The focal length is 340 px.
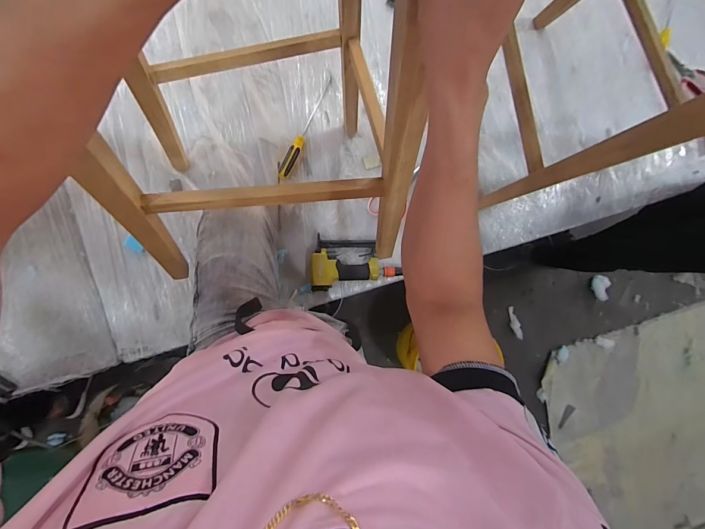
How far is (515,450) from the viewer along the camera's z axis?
9.21 inches

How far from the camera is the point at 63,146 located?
20.2cm

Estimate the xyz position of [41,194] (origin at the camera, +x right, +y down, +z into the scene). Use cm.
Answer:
(-20.3, -4.6, 22.2)

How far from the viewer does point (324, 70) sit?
86.6 cm

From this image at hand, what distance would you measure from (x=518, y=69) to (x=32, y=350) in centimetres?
120.0

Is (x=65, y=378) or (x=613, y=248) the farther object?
(x=613, y=248)

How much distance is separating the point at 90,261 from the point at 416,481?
0.892m

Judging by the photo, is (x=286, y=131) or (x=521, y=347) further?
(x=521, y=347)

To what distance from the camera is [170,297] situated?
81.7 centimetres

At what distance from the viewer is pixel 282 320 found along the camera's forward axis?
59.8cm

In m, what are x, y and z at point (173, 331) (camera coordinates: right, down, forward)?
(-0.429, 0.162, 0.815)

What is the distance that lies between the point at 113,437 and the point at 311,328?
14.70 inches

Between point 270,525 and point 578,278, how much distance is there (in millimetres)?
1767

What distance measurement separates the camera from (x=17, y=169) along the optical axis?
192 mm

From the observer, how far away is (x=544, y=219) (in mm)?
927

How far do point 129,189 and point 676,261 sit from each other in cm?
144.9

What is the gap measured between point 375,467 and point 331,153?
2.528 feet

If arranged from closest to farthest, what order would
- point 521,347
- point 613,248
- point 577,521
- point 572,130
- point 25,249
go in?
1. point 577,521
2. point 25,249
3. point 572,130
4. point 613,248
5. point 521,347

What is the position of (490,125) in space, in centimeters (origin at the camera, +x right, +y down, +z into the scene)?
(37.4, -37.5, 92.0)

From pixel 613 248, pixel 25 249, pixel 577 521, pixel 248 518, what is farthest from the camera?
pixel 613 248

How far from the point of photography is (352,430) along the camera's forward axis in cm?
24.4

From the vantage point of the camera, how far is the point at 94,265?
31.55 inches

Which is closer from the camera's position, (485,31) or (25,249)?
(485,31)
